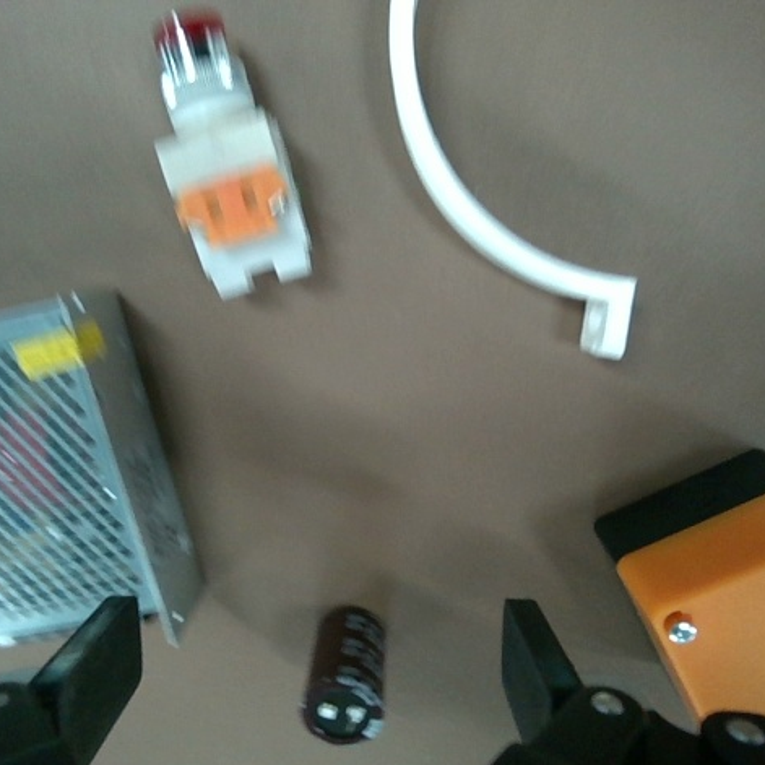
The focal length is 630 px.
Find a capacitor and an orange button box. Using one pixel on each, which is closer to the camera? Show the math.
Capacitor: pixel (346, 676), depth ≈ 22.1 cm
Orange button box: pixel (762, 603), depth ≈ 18.4 cm
Comparison: 18.4 < 22.1
Closer: orange button box
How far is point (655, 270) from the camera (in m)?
0.222
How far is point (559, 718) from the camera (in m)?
0.103
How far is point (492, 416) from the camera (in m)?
0.238
